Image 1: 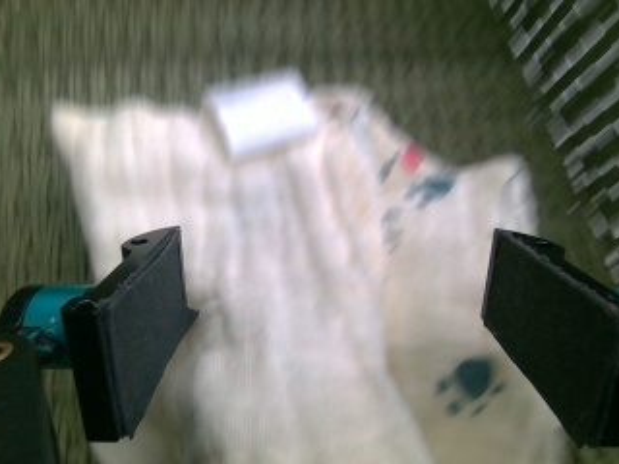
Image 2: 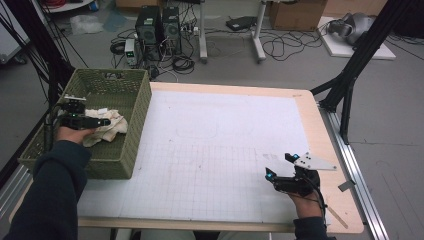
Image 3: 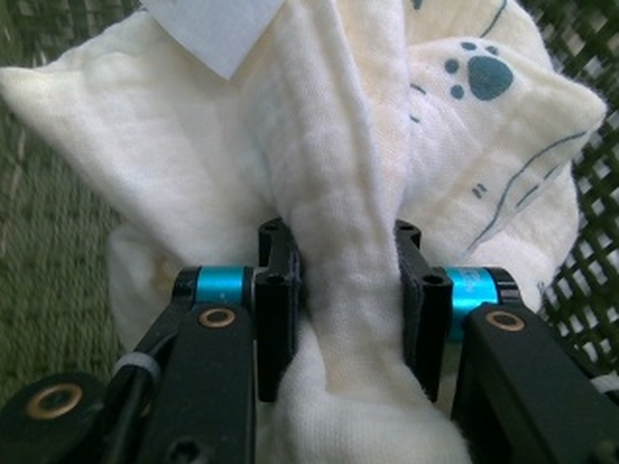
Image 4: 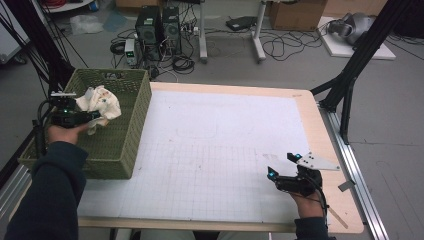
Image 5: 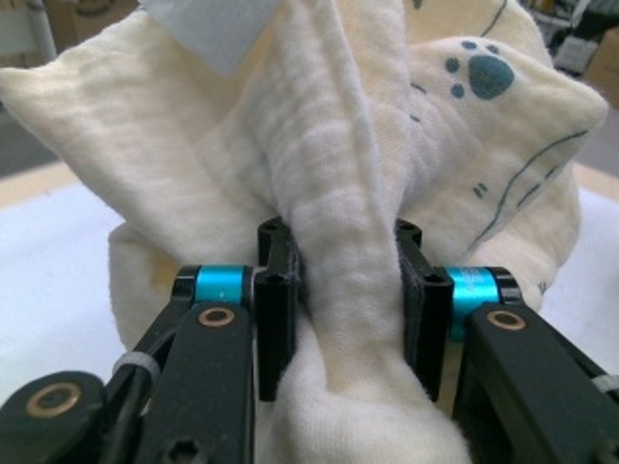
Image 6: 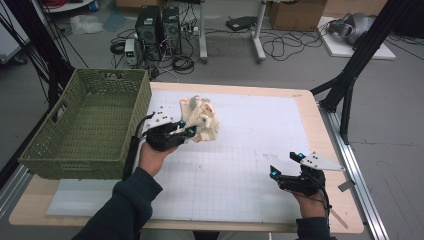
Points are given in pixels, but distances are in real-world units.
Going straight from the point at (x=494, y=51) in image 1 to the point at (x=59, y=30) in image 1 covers 21.3 cm.
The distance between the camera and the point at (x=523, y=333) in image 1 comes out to 9.1 cm.
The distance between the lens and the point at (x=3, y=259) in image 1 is 14.3 cm.
